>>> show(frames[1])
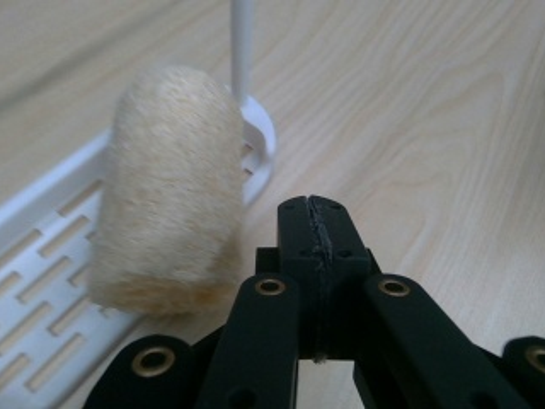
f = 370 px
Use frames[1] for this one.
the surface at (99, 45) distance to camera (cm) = 20.5
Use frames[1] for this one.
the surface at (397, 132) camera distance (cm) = 19.9
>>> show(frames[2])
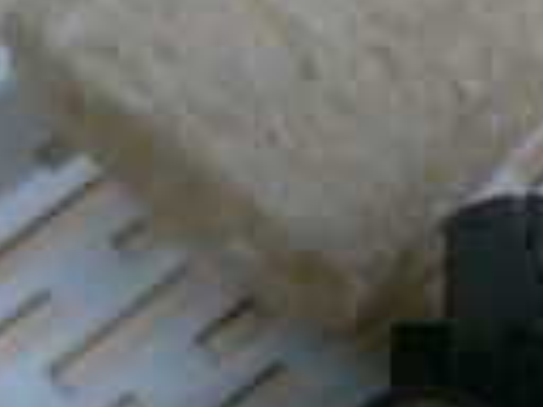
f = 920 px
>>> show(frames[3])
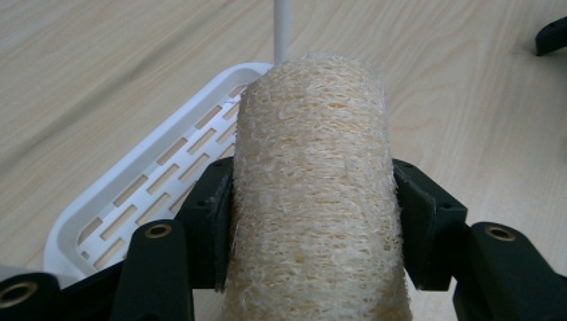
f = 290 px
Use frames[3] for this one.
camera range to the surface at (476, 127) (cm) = 19.6
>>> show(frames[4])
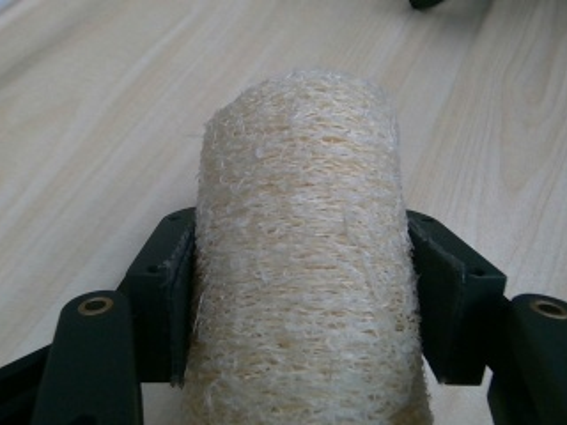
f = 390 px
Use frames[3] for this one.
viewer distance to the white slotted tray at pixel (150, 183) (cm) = 16.6
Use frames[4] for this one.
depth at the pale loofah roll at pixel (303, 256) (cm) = 5.8
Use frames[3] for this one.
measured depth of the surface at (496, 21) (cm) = 25.0
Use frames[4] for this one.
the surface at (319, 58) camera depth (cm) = 17.6
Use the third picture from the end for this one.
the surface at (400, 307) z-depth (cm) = 10.3
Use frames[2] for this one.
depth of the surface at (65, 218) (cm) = 13.0
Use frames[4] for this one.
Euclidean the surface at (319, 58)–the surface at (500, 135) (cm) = 8.5
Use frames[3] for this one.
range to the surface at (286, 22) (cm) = 15.0
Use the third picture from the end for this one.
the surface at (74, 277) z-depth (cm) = 12.7
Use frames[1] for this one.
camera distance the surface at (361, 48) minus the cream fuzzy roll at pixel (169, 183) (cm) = 11.1
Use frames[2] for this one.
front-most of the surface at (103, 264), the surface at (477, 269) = surface at (477, 269)
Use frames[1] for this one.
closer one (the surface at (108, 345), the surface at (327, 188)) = surface at (108, 345)
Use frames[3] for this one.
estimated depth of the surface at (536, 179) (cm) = 18.0
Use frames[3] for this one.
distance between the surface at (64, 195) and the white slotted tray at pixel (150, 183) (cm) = 4.8
